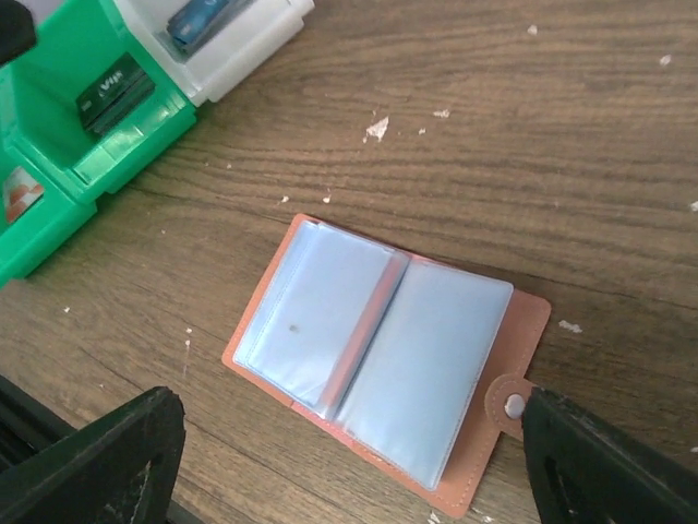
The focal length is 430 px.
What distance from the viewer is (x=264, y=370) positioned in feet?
0.784

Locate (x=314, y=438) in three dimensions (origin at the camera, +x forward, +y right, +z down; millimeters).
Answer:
(223, -17, 93)

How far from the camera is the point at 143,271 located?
0.325m

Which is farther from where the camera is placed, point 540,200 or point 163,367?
point 163,367

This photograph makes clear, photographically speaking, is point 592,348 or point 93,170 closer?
point 592,348

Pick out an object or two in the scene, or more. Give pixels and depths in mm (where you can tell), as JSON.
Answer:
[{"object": "red-and-white card", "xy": [16, 191]}, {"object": "dark card", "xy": [115, 92], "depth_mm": 406}, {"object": "blue credit card", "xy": [202, 16]}, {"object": "card holder", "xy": [382, 349], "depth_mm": 214}]

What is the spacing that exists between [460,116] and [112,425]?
247mm

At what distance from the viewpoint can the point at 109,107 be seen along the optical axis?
0.402 meters

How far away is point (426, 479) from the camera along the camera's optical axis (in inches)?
7.06

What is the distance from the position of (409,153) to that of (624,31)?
13.5 centimetres

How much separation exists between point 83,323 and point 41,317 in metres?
0.058

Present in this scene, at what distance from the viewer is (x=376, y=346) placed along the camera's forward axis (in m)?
0.216

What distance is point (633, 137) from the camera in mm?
212

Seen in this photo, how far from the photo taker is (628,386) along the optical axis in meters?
0.176

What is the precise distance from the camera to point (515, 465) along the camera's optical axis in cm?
8.5

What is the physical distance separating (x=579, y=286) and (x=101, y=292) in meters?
0.335

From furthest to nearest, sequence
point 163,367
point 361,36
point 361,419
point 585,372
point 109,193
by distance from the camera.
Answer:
1. point 109,193
2. point 361,36
3. point 163,367
4. point 361,419
5. point 585,372

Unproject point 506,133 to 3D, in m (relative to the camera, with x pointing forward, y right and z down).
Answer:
(0.242, 0.091, -0.073)
